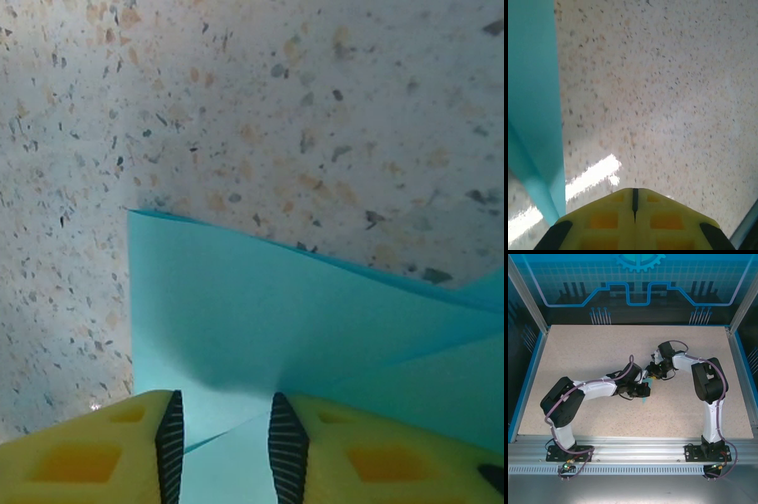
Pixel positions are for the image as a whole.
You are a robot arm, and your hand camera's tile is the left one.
the sheet at 323,328 left or right of hand = Right
wrist frame vert delta from the gripper axis to the sheet at 323,328 = Up by 0.9 inches
